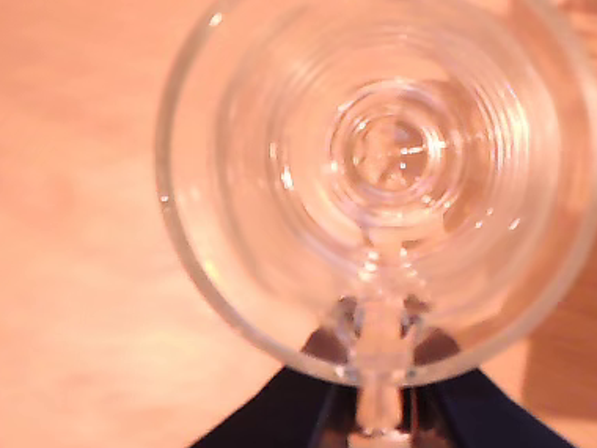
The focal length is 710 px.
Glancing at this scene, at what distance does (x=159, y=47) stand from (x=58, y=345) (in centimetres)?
10.2

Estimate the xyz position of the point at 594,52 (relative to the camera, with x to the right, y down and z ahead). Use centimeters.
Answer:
(8.6, -5.0, 19.8)

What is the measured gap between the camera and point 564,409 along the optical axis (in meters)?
0.206

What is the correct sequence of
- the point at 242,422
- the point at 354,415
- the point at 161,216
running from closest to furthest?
1. the point at 242,422
2. the point at 354,415
3. the point at 161,216

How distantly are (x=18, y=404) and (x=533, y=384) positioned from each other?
0.166 m

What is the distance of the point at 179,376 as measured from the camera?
0.774 feet

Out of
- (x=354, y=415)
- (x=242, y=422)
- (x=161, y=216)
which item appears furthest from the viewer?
(x=161, y=216)

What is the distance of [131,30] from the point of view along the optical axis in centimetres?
23.4

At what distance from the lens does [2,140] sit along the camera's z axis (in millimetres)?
247

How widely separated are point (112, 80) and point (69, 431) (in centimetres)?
11.5

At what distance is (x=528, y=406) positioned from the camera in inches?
8.21

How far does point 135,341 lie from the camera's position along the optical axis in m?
0.239

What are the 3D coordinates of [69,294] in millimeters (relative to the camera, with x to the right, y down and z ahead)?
(-74, 23, 244)

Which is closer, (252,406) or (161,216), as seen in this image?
(252,406)

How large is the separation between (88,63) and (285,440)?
0.598 ft

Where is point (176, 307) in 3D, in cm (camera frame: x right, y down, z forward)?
(-3.8, 2.6, 23.5)

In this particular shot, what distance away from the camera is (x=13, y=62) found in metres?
0.245

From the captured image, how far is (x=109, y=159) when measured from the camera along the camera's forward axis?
0.238 meters

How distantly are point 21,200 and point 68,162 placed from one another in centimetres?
2.1

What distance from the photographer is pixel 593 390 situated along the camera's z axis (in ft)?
0.668

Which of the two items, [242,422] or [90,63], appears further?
[90,63]

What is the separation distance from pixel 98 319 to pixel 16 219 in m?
0.044
